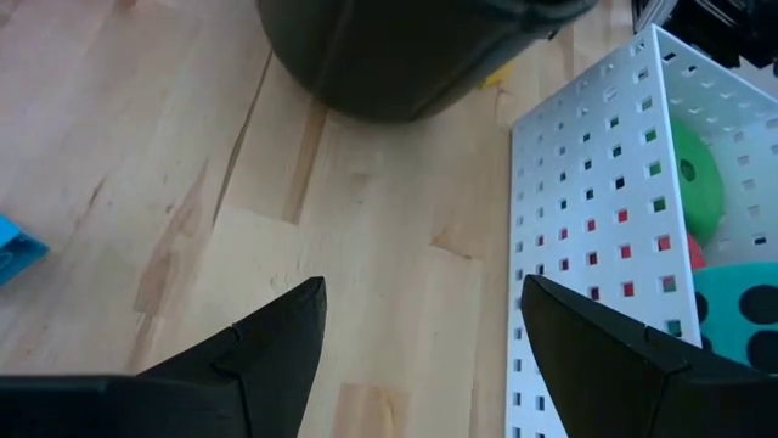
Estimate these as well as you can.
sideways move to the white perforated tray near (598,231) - 10.7 cm to the right
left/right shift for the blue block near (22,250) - 16.4 cm to the left
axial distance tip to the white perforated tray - 11.1 cm
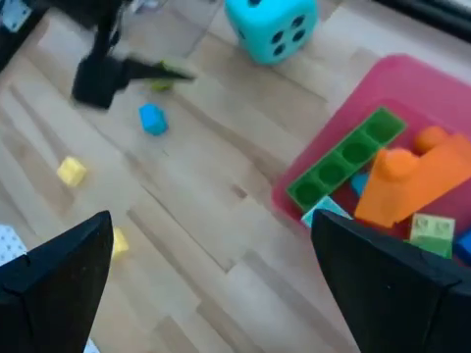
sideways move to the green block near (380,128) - 17.9 cm to the right
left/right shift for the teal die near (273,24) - 7.7 cm to the right
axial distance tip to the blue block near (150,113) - 32.9 cm
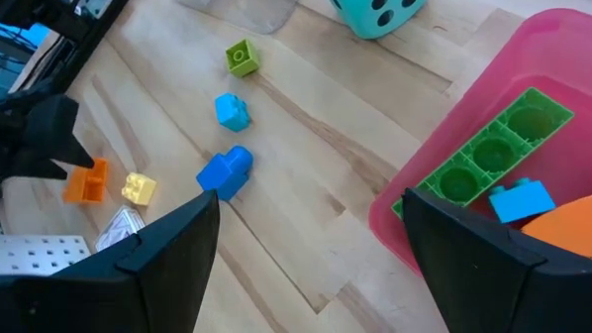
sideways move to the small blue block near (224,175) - 7.5 cm to the left
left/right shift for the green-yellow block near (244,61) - 6.0 cm to the left
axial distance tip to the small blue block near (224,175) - 20.3 cm
